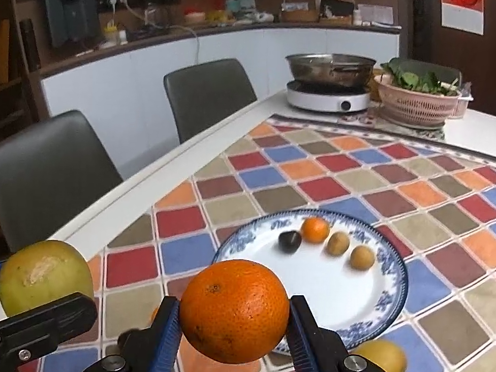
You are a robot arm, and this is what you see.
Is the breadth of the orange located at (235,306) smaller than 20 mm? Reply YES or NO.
NO

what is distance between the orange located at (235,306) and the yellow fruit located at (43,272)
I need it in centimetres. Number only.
8.0

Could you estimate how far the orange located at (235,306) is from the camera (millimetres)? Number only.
97

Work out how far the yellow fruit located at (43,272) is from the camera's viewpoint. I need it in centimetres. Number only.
11.1

